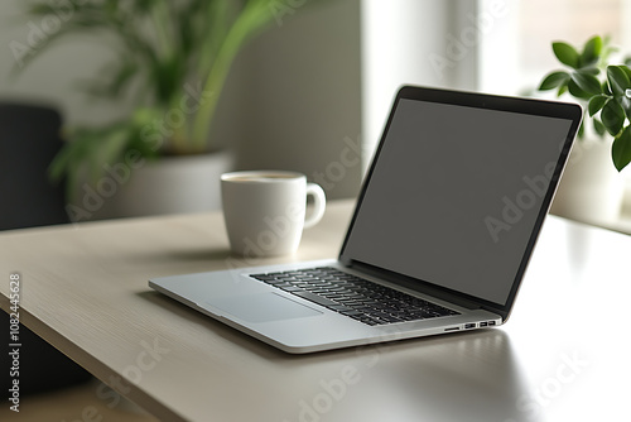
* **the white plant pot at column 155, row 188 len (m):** 0.36
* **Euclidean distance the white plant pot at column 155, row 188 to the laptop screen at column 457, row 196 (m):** 1.62
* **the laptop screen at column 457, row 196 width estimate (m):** 0.26
